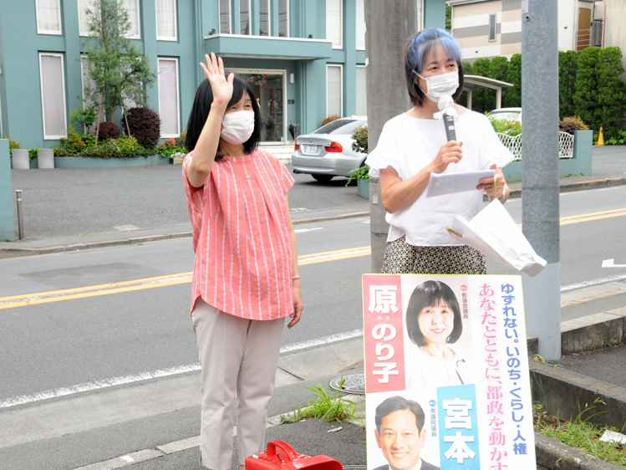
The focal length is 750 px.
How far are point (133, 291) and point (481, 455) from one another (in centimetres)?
570

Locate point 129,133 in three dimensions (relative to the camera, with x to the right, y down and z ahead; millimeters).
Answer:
(-5946, -3300, 24390)

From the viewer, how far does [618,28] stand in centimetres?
3417

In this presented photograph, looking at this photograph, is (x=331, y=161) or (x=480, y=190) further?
(x=331, y=161)

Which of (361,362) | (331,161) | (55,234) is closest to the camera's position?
(361,362)

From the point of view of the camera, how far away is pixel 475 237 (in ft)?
8.85

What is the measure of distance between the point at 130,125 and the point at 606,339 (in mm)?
21314

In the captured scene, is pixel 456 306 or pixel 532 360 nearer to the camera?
pixel 456 306

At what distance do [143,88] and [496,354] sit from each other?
2293 centimetres

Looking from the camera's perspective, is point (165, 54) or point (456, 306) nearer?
point (456, 306)

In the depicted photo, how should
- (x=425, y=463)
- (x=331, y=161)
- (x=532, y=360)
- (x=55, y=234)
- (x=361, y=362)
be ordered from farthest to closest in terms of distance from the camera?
1. (x=331, y=161)
2. (x=55, y=234)
3. (x=361, y=362)
4. (x=532, y=360)
5. (x=425, y=463)

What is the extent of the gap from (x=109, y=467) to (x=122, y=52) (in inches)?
869

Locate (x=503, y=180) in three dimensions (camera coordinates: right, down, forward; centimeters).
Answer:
(75, -22, 294)

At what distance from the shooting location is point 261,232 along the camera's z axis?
3195mm

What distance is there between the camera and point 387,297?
2.96 meters

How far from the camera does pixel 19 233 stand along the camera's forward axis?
39.5 feet

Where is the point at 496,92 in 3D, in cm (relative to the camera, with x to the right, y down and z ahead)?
(826, -640, 3347)

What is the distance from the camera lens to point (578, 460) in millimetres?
3353

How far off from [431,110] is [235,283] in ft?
3.53

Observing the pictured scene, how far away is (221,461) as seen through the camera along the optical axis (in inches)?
129

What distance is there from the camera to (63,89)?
24344 mm

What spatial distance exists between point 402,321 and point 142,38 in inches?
963

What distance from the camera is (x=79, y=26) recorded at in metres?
24.4
